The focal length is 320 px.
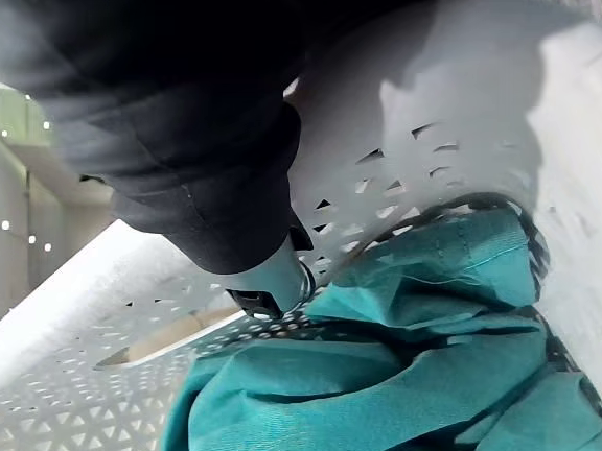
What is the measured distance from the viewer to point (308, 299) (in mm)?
142

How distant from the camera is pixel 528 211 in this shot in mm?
102

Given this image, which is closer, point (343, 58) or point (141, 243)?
point (343, 58)

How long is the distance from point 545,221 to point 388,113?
0.061 meters

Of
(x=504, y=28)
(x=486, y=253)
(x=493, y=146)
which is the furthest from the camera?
(x=486, y=253)

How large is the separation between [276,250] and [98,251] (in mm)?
55

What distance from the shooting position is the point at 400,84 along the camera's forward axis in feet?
0.216

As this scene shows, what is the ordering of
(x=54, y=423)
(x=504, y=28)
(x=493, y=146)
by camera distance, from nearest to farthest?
(x=504, y=28) < (x=493, y=146) < (x=54, y=423)

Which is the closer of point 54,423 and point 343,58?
point 343,58

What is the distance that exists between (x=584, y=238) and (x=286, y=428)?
0.113 m

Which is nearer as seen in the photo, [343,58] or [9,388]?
[343,58]

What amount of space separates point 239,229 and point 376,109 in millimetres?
39

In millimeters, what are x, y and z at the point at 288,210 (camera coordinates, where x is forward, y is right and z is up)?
(71, -3, 3)

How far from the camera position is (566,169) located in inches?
2.77

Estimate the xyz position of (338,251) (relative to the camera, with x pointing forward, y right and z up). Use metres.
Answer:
(0.119, 0.014, -0.010)

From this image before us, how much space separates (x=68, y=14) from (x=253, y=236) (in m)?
0.046

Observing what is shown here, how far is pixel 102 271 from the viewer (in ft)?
0.301

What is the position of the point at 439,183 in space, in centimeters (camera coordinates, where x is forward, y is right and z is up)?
(9.5, 4.0, 1.2)

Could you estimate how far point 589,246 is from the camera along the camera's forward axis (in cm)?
7.9

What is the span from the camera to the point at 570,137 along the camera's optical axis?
0.065m

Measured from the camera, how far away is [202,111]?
0.144 ft

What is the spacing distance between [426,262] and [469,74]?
7.2 centimetres

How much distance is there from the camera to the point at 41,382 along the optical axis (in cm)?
13.4
